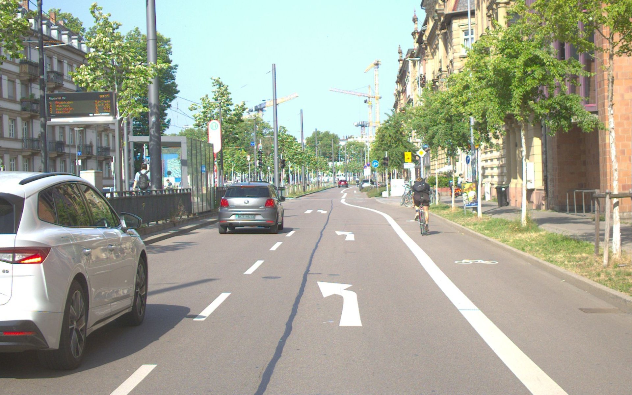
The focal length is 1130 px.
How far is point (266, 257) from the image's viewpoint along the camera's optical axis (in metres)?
22.1

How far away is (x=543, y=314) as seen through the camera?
1314cm

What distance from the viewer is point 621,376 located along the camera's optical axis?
29.3 ft

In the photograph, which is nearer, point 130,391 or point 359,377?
point 130,391

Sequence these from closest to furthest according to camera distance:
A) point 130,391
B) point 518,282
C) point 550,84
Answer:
point 130,391 → point 518,282 → point 550,84

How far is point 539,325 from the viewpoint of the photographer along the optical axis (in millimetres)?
12093

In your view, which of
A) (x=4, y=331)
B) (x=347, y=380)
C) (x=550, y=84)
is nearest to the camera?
(x=4, y=331)

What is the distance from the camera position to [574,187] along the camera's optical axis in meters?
40.7

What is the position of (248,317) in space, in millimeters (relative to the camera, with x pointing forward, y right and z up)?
(12666, -733, -1387)

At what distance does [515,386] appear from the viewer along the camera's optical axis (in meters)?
8.56

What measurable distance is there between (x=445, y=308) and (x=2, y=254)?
7.15 metres

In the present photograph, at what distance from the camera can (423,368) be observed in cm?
938

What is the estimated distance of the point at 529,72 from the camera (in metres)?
27.2

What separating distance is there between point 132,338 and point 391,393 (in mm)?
3702

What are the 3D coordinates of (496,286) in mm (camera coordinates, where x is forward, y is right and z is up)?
(16326, 2651, -1343)

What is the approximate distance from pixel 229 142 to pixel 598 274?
31817mm

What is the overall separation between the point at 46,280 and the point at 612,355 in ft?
16.7

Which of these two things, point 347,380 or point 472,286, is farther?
point 472,286

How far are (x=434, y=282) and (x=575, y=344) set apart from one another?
649 centimetres

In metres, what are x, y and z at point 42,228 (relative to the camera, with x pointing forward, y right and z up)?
(8.49, -2.04, -0.26)

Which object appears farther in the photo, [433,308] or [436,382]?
[433,308]

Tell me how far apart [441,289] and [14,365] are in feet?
29.6

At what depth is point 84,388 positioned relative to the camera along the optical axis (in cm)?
841
